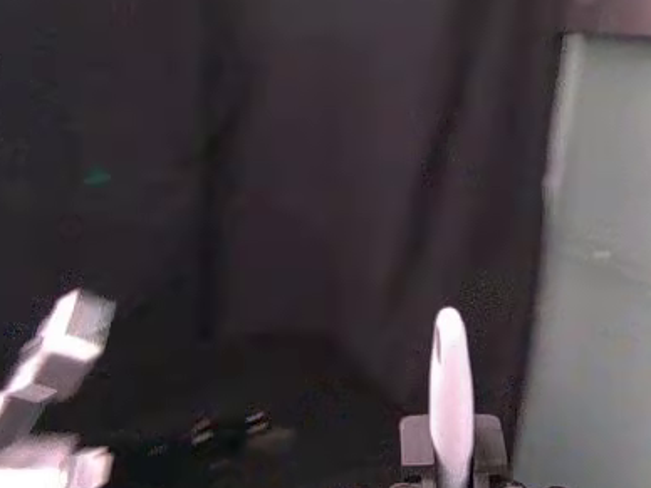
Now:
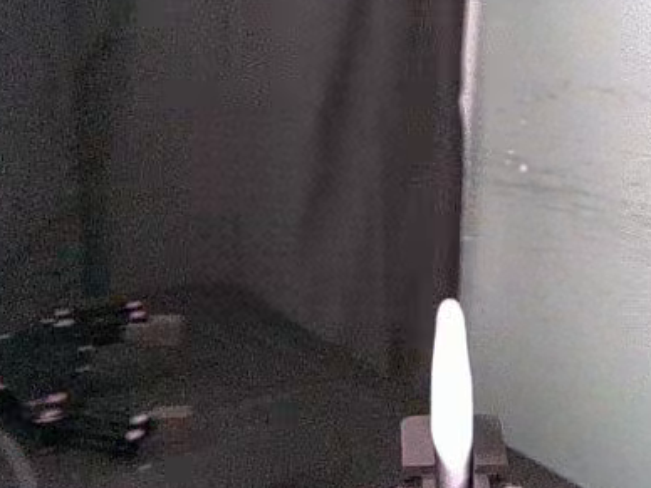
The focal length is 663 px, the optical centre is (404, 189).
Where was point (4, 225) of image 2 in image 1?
[135, 276]
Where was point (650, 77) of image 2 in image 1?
out of view
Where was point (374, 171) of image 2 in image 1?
[460, 241]
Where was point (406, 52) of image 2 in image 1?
[499, 134]
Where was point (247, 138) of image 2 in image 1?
[347, 206]
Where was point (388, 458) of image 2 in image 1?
out of view
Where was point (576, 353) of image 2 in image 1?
[638, 437]
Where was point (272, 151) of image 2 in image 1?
[368, 218]
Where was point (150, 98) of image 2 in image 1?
[264, 169]
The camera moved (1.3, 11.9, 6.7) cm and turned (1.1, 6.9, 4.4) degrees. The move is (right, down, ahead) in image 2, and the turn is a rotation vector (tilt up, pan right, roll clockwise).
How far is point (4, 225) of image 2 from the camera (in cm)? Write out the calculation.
In image 1: (135, 276)
Lens distortion: small
Corrected for the turn = (135, 276) rotated by (-1.1, -6.9, -4.4) degrees = (44, 319)
Disparity in y = 319 - 225 = 94 px
Pixels from centre = 319 - 189 = 130 px
Depth = (focal length × move down - pixels from centre × move ahead) / disparity = (663 × 11.9 - 130 × 6.7) / 94 = (7889.7 - 871) / 94 = 7018.7 / 94 = 74.7 cm
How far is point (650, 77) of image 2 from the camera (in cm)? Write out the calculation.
In image 1: out of view, so can't triangulate
Depth ≈ 73.6 cm
